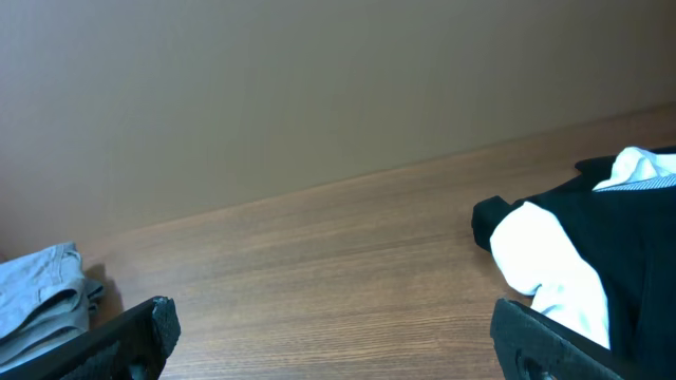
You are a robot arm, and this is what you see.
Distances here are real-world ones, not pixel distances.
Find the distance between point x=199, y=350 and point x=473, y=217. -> 32.8 centimetres
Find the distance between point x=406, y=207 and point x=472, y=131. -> 19.5 centimetres
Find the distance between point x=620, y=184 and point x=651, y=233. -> 8.5 centimetres
